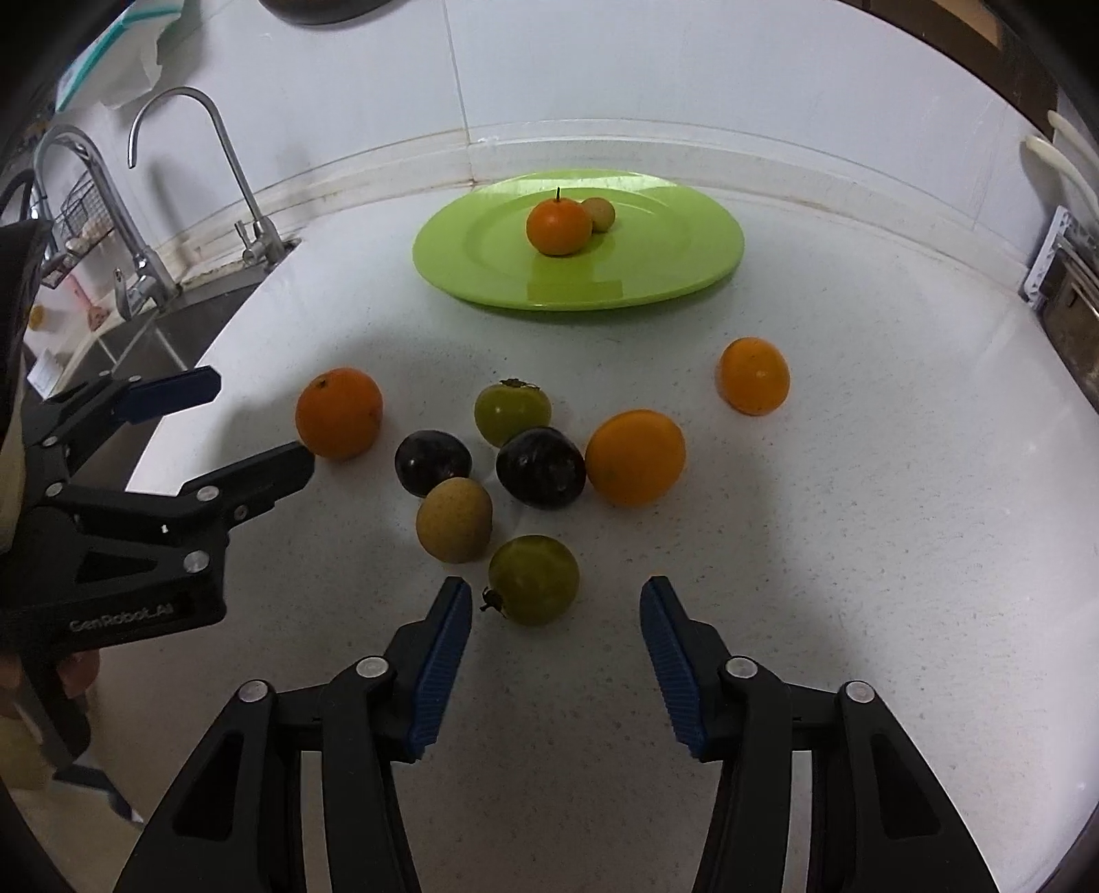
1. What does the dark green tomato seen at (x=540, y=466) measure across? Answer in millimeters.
about 30 millimeters
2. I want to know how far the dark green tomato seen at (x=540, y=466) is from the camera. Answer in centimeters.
about 13.8 centimeters
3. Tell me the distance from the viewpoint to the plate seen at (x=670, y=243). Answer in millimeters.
about 241 millimeters
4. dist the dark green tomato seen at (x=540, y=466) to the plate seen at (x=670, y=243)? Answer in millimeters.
about 198 millimeters
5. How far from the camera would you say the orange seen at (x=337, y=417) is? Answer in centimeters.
about 15.5 centimeters
